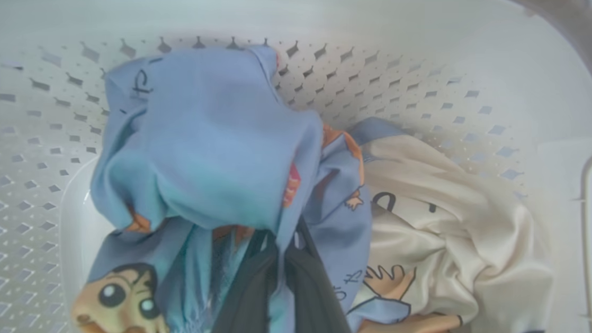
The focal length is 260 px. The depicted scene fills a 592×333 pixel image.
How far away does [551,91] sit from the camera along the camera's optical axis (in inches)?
4.07

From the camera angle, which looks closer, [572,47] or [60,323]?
[572,47]

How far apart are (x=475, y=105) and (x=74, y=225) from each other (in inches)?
8.51

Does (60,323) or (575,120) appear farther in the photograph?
(60,323)

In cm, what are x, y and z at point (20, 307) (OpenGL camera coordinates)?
(-12.8, -6.5, -11.1)

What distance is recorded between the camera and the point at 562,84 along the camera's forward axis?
0.10 m

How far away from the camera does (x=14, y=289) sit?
108mm

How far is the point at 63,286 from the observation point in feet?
0.44

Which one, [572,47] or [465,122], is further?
[465,122]

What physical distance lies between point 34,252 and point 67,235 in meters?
0.02

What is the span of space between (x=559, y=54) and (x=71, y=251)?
0.788 feet

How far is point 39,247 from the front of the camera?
120 millimetres

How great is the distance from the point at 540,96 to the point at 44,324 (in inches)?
9.94

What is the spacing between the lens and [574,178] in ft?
0.37

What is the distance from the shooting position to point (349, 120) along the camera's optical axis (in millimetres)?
161

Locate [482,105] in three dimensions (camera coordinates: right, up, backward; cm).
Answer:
(8.6, 2.8, -12.3)

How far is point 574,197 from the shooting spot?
11.4cm

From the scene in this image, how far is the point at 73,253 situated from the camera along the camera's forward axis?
13.8cm

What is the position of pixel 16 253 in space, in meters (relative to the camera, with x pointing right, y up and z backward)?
(-0.126, -0.039, -0.109)

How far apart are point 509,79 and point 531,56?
0.46 inches
